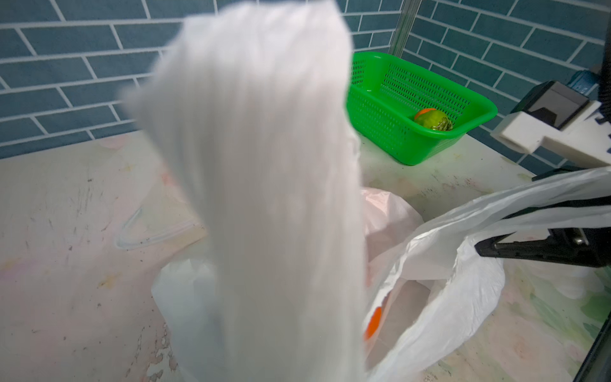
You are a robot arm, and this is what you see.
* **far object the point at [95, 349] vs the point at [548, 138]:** the point at [95, 349]
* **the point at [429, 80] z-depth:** 0.588m
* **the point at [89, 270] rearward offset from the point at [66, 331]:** 0.043m
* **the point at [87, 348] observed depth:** 0.232m
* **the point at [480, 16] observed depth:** 0.562m
